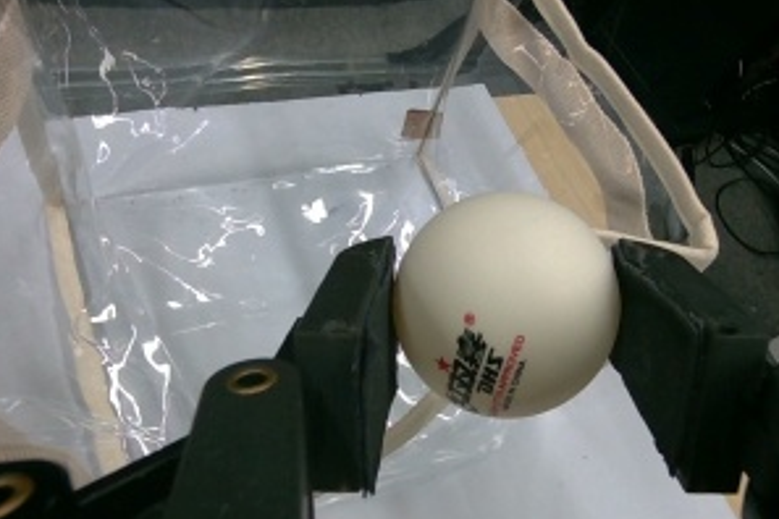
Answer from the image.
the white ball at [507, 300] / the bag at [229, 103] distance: 15.2 in
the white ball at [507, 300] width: 1.3 in
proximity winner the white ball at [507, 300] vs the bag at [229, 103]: the white ball
